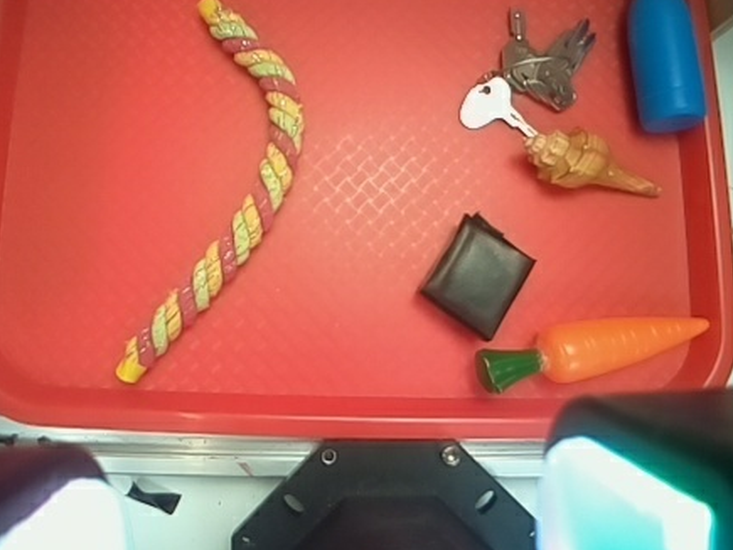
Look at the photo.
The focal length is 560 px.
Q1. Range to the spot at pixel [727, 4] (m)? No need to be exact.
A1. 0.30

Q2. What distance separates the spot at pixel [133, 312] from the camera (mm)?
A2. 287

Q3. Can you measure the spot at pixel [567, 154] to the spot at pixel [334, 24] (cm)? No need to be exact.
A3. 14

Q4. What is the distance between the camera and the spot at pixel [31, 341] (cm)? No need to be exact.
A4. 28

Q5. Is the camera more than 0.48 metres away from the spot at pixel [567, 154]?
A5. No.

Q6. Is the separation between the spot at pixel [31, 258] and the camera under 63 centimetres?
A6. Yes.

